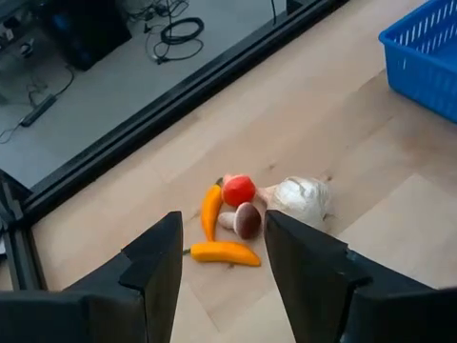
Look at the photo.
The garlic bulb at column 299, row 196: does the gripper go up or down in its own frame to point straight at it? In the end effector's frame, the vertical direction toward the garlic bulb at column 299, row 196 is down.
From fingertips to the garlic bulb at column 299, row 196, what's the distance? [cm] Roughly 12.1 centimeters.
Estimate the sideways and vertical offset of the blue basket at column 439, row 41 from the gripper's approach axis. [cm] Move the gripper 22.1 centimeters to the right and 7.5 centimeters up.
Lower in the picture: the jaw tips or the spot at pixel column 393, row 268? In the picture, the spot at pixel column 393, row 268 appears lower than the jaw tips.
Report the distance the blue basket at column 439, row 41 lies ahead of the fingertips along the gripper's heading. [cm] About 21.8 centimeters along the axis.
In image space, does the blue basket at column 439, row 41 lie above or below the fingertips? The blue basket at column 439, row 41 appears above the fingertips in the picture.
